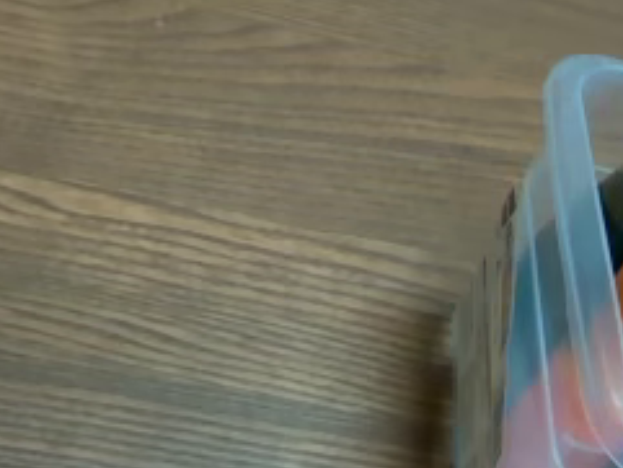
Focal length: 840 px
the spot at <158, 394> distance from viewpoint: 24.3 centimeters
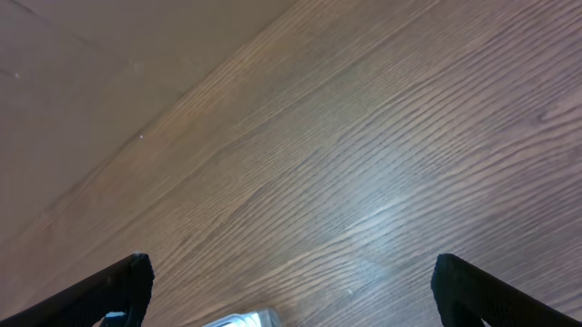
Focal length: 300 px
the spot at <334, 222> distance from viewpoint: 40.7 centimeters
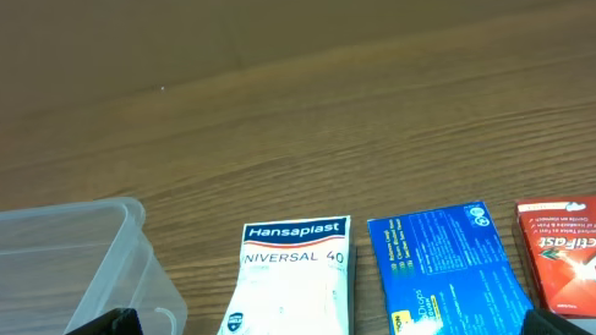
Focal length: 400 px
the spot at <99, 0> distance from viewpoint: 55.7 centimeters
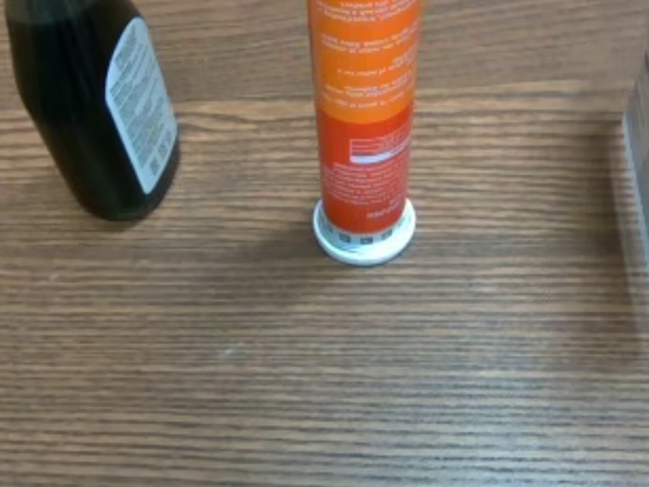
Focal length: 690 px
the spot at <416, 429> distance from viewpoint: 19.6 centimeters
